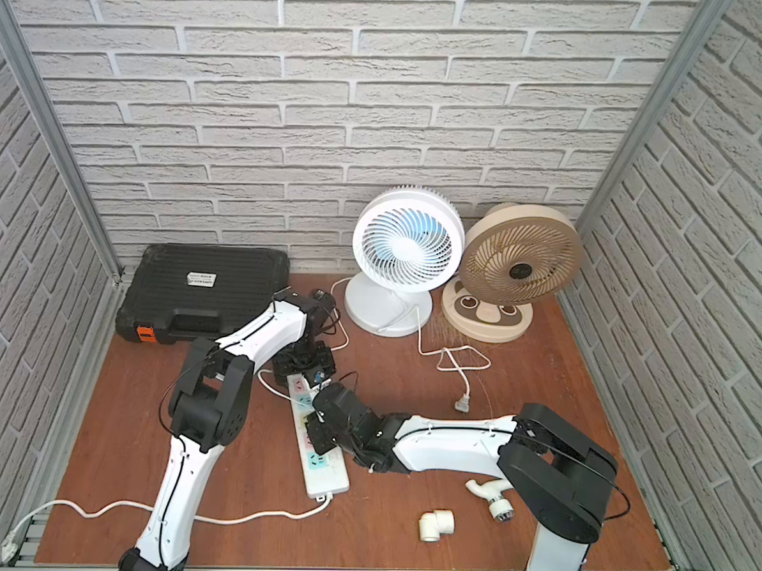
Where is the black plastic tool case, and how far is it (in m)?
(176, 294), 1.099 m
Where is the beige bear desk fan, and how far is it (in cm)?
(517, 257), 91.8 cm
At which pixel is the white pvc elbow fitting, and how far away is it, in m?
(433, 524), 0.809 m
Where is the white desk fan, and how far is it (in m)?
(409, 241), 0.904 m
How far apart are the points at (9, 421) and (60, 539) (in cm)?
23.0
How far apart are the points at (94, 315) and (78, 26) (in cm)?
64.1
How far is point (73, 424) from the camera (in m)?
0.978
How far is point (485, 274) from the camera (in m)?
0.959
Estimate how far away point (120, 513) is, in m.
0.842
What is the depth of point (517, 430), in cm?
52.1
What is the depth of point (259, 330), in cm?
69.2
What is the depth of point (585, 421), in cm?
96.8
